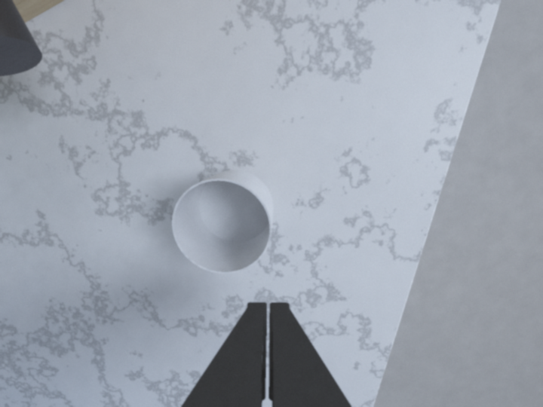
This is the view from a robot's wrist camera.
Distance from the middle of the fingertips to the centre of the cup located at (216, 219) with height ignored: 42 mm
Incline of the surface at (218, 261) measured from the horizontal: 89°
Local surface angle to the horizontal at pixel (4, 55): 90°
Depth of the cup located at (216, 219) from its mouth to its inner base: 40 mm
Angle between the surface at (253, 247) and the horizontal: 89°
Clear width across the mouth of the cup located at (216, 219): 52 mm
